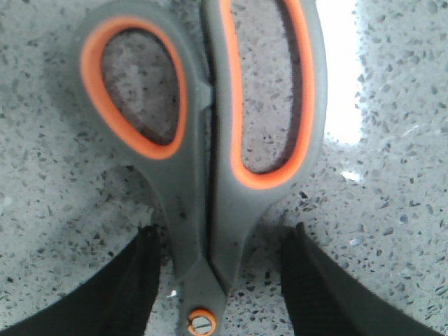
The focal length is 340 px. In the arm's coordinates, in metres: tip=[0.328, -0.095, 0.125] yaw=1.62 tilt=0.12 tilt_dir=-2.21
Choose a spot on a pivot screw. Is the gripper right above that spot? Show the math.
Pivot screw: at (201, 324)
Going straight down, the gripper lands at: (223, 249)
Offset right in the image ≈ -0.007 m
Offset up in the image ≈ -0.031 m
Image right, in the arm's axes = (cos(yaw), sin(yaw)) = (cos(1.62), sin(1.62)) = (-0.049, 0.999)
Image up, in the arm's axes = (-sin(yaw), cos(yaw)) = (-0.999, -0.049)
Move = offset right · image right + offset up · image up = -0.007 · (-0.049, 0.999) + (-0.031) · (-0.999, -0.049) = (0.031, -0.005) m
Goal = tip + move = (0.328, -0.095) + (0.031, -0.005) = (0.359, -0.100) m
Distance to move = √(0.031² + (-0.005)²) = 0.031 m
Lined up (within 0.02 m)? 0.031 ≥ 0.02, so no
